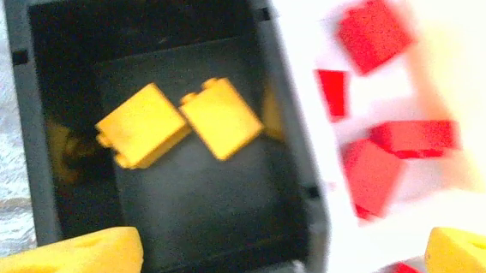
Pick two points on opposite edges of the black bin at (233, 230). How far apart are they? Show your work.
Actual size ≈ 11.8 cm
Edge pixels: (27, 164), (301, 126)
Size in pixels = √((301 - 27)² + (164 - 126)²) = 277 px
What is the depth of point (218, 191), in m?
0.22
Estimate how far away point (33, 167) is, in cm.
13.9
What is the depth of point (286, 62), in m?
0.16
